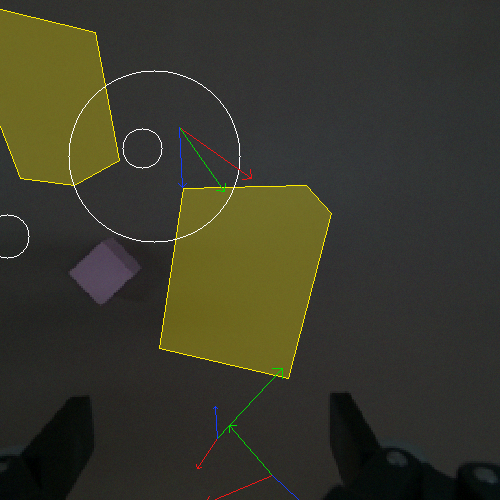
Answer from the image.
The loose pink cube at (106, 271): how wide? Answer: The true width of the loose pink cube at (106, 271) is 3.0in.
